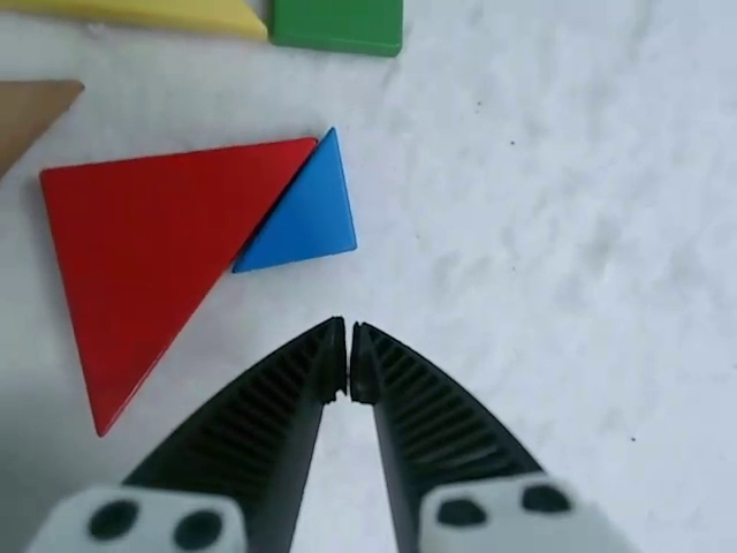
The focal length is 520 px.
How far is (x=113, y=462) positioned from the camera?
19.4 cm

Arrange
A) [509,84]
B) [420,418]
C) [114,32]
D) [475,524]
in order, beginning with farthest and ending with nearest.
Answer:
1. [509,84]
2. [114,32]
3. [420,418]
4. [475,524]

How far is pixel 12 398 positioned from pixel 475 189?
7.67 inches

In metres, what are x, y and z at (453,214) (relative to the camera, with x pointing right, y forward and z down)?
(0.031, 0.221, -0.026)

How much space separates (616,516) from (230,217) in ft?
0.709

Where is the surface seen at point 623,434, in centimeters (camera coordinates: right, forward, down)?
(11.1, 23.9, 7.2)

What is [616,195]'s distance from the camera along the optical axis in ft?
0.779

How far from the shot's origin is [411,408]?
0.342 ft

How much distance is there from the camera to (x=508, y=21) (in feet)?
0.738

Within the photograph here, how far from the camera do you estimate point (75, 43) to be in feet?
0.623

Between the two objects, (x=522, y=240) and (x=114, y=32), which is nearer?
(x=114, y=32)

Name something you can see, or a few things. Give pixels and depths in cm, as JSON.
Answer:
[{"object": "blue triangle", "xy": [302, 220], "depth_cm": 19.4}]

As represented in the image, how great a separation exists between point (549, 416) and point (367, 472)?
84 millimetres

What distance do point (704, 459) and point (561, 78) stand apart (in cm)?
19.1

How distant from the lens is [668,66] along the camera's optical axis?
0.794 ft

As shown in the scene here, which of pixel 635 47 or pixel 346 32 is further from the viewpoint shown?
pixel 635 47

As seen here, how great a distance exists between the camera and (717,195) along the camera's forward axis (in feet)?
0.816

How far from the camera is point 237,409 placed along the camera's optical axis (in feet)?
0.335
